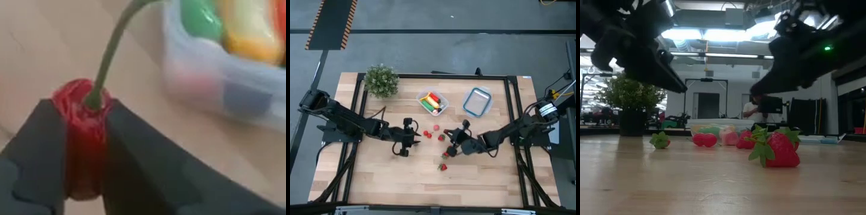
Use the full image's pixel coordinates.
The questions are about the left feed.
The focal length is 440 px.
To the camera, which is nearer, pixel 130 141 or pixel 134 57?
pixel 130 141

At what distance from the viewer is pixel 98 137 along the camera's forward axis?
95 mm

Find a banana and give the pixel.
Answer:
[248,14]

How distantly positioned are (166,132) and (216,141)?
0.03m

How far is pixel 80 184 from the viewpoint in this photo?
0.324ft

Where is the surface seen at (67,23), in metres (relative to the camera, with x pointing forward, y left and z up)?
(0.297, 0.052, 0.058)

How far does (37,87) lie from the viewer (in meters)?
0.25

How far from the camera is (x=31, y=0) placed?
0.30m

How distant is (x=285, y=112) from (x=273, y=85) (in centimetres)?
3.2

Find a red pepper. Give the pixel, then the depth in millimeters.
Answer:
(80, 123), 97 millimeters

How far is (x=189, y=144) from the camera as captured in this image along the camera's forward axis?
0.855 feet

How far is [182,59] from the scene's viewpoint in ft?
0.79

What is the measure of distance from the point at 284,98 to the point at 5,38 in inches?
6.44

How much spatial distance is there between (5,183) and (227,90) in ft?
0.67

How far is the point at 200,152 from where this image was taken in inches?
10.21

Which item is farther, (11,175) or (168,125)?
(168,125)

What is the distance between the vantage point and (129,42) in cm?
30.4

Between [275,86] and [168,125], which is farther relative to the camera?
[168,125]

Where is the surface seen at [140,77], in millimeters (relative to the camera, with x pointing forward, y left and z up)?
(284, 3, 19)
